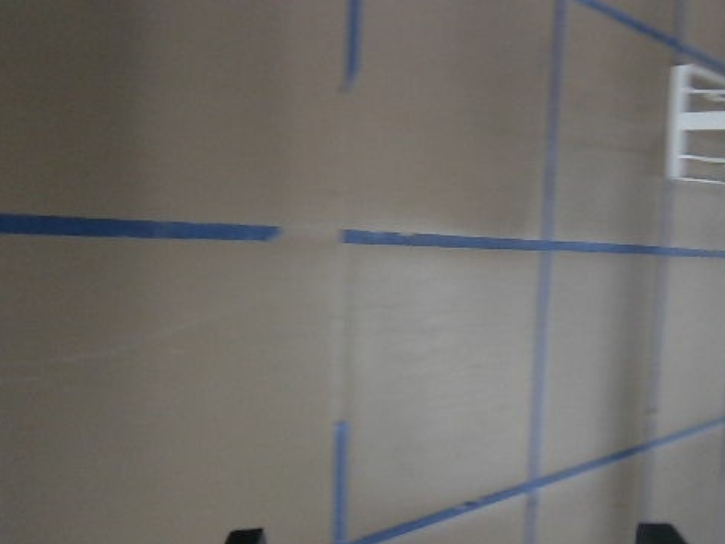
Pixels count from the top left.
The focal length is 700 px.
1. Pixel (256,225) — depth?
Approx. 46.0 centimeters
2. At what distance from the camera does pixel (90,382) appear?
Approx. 40.2 centimeters
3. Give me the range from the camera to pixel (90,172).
Approx. 39.0 centimeters
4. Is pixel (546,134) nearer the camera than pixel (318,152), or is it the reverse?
Pixel (318,152)
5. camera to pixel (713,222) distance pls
Approx. 89.9 centimeters
